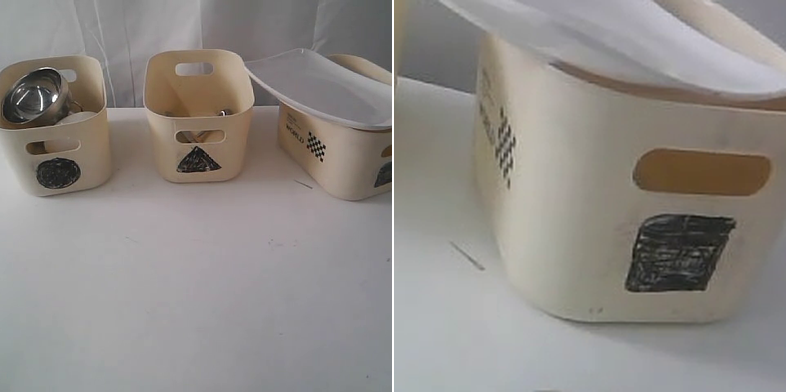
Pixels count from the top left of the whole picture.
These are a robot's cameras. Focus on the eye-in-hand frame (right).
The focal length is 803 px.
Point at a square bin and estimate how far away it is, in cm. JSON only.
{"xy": [648, 187], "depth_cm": 40.5}
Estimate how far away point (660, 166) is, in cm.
40.4
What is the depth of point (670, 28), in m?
0.530
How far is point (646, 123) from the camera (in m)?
0.373
